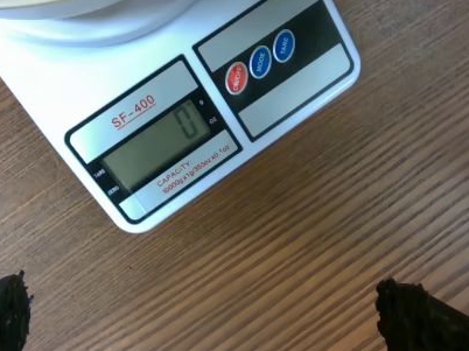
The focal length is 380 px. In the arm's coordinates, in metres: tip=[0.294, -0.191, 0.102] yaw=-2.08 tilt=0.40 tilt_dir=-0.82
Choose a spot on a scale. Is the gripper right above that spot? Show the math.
Scale: at (188, 130)
Where the gripper would land: (185, 210)
Offset right in the picture ≈ 0.000 m
Offset up in the picture ≈ 0.043 m
Picture right, in the arm's axes = (cos(yaw), sin(yaw)) = (cos(-2.08), sin(-2.08)) = (-0.487, -0.873)
Picture up, in the arm's axes = (-sin(yaw), cos(yaw)) = (0.873, -0.487)
Move = offset right × picture right + offset up × picture up = 0.000 × (-0.487, -0.873) + 0.043 × (0.873, -0.487) = (0.038, -0.021) m
Target = tip + move = (0.294, -0.191) + (0.038, -0.021) = (0.332, -0.212) m
Length of the move = √(0.038² + (-0.021)²) = 0.043 m
Lined up (within 0.02 m)? 0.043 ≥ 0.02, so no
